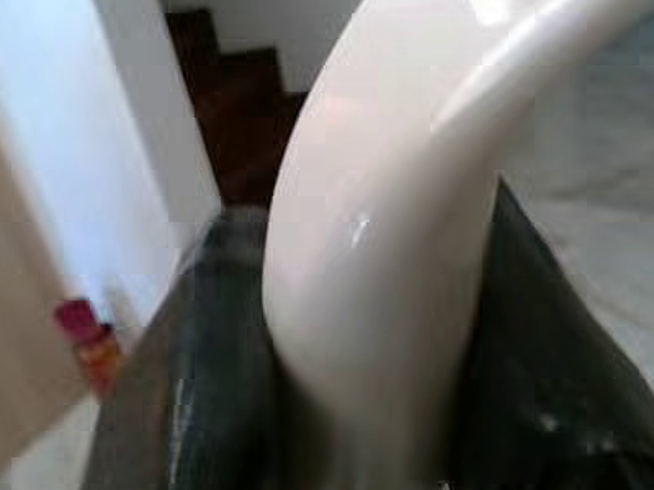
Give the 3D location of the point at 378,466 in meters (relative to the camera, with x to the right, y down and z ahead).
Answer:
(0.005, 0.023, 0.068)

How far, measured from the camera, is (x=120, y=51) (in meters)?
1.018

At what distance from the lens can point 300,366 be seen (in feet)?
0.205

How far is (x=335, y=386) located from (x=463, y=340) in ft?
0.042

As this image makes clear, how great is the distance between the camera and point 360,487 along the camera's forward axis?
0.070 m

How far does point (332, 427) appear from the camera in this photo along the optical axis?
0.065 m

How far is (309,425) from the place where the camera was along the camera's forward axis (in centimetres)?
6.6

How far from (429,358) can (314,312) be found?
11mm

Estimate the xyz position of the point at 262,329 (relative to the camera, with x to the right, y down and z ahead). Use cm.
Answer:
(-0.6, 0.8, 6.3)

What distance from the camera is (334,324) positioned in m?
0.059

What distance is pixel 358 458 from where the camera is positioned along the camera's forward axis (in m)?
0.067

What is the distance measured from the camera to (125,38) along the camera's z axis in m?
1.022

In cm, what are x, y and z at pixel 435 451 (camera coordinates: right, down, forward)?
(1.1, 2.1, 7.0)

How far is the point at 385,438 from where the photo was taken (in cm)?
6.6
